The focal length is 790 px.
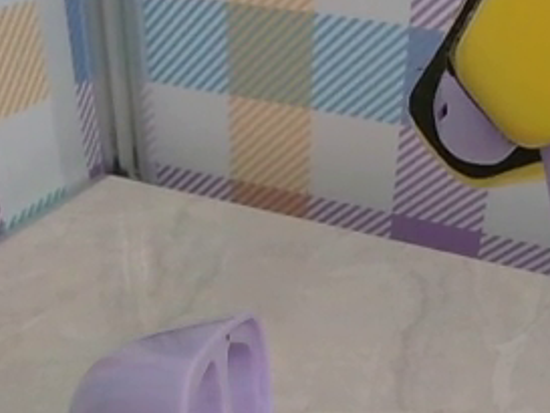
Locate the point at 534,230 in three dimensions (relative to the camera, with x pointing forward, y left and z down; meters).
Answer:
(0.704, -0.236, 0.022)

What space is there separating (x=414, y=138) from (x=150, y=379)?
676 millimetres

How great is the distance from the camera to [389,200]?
76.0 centimetres

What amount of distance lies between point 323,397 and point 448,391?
0.082m

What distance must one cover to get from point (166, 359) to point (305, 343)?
1.594ft

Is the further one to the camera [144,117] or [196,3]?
[144,117]

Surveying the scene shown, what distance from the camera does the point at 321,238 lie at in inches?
27.11

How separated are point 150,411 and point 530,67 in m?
0.058

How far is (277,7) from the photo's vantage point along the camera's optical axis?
2.419ft

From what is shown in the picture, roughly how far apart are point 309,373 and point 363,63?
1.038 feet

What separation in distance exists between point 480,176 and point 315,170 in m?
0.678

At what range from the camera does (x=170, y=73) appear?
32.14 inches

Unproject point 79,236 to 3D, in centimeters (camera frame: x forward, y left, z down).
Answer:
(68.7, 16.4, 2.7)

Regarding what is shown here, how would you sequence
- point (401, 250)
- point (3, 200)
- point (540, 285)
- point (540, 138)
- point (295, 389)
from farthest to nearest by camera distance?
1. point (3, 200)
2. point (401, 250)
3. point (540, 285)
4. point (295, 389)
5. point (540, 138)

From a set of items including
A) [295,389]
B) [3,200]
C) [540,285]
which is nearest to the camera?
[295,389]

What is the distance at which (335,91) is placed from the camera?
0.743m

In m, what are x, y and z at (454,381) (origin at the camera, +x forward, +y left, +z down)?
(0.508, -0.119, 0.116)

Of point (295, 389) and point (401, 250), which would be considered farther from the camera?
point (401, 250)

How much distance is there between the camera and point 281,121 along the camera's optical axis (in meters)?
0.782

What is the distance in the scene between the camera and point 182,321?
0.574m

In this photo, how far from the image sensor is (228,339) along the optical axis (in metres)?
0.081

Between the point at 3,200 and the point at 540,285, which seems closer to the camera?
the point at 540,285

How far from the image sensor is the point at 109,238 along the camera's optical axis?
27.04 inches
